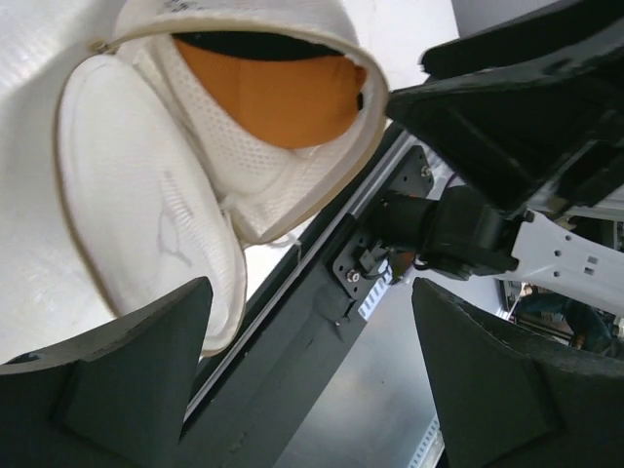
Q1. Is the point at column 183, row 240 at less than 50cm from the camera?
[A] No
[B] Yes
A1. [B]

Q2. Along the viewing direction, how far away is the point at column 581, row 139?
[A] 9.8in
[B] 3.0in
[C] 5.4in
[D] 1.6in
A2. [C]

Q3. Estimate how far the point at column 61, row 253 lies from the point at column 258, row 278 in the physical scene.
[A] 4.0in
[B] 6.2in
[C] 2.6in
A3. [B]

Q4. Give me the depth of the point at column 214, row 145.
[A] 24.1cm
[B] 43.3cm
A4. [A]

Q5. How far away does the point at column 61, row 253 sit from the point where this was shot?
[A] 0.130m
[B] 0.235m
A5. [B]

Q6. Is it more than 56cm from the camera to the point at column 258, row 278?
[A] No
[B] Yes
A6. [A]

